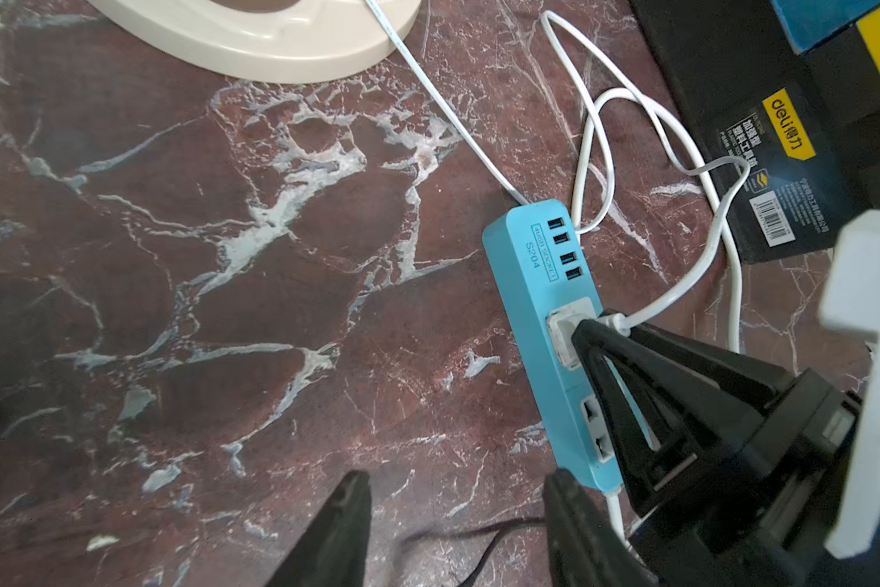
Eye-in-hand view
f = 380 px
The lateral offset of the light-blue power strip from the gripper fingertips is 0.045 meters right.
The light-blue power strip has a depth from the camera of 0.229 meters.
